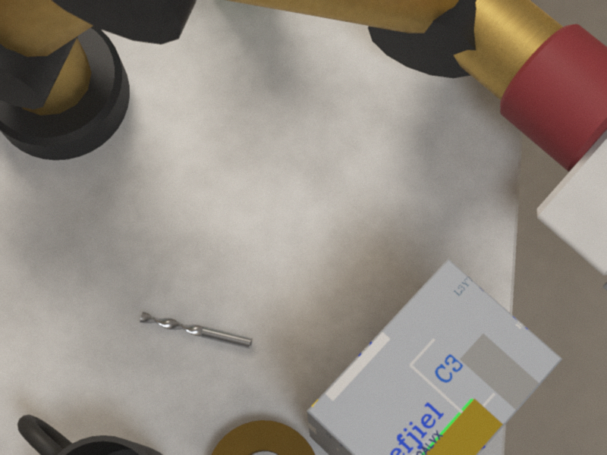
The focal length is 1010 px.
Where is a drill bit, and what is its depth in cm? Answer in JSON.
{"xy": [200, 331], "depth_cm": 61.7}
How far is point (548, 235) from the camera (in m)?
1.431
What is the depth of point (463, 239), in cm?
63.5
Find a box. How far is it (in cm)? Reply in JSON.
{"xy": [434, 377], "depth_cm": 43.9}
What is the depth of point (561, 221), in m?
0.545
